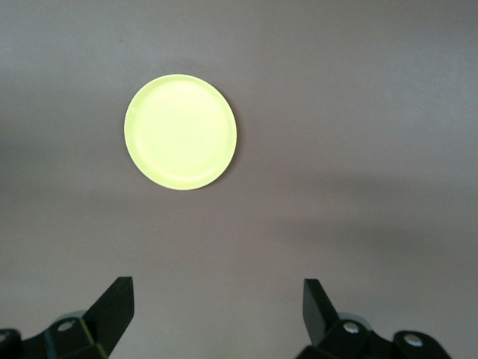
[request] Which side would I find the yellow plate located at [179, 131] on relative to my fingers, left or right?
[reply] left
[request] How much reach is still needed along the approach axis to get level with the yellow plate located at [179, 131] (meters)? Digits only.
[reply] 0.331
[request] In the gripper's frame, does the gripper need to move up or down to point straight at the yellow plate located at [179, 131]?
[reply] up
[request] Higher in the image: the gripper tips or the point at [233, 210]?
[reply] the point at [233, 210]
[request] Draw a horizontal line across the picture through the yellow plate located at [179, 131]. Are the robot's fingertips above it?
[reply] no
